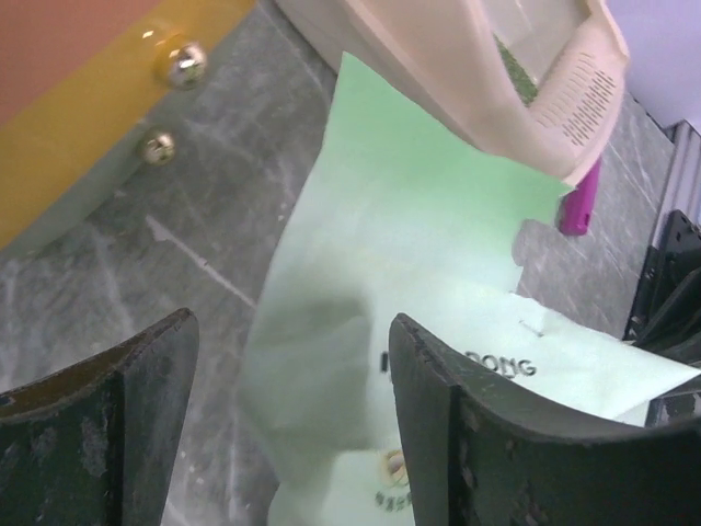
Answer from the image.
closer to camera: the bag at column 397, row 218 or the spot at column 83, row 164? the bag at column 397, row 218
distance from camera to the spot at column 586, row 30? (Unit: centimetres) It's roughly 50 centimetres from the lens.
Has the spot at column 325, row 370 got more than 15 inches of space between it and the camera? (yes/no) no
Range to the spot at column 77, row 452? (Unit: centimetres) 7 centimetres from the camera.
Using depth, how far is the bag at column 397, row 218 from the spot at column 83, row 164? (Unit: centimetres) Estimated: 14 centimetres.
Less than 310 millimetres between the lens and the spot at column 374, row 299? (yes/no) yes
